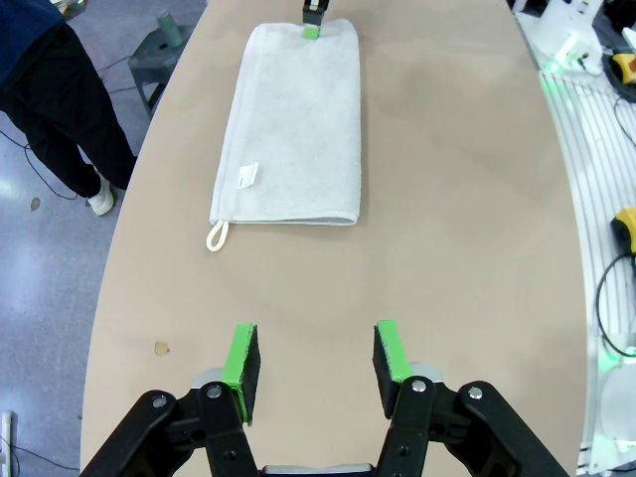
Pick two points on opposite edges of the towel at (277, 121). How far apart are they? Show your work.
Real span ≈ 17.6 cm
Edges: (227, 121), (360, 122)
Apparent span = √((360 − 227)² + (122 − 121)²) = 133 px
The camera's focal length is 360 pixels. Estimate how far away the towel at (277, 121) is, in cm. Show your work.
Distance from the camera = focal length × real span ÷ apparent span = 360 × 17.6 ÷ 133 = 47.6 cm
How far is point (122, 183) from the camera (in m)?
1.262
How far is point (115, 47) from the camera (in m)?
1.855
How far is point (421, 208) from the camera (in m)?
0.404
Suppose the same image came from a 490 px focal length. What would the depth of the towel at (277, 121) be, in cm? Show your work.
Distance from the camera = focal length × real span ÷ apparent span = 490 × 17.6 ÷ 133 = 64.8 cm
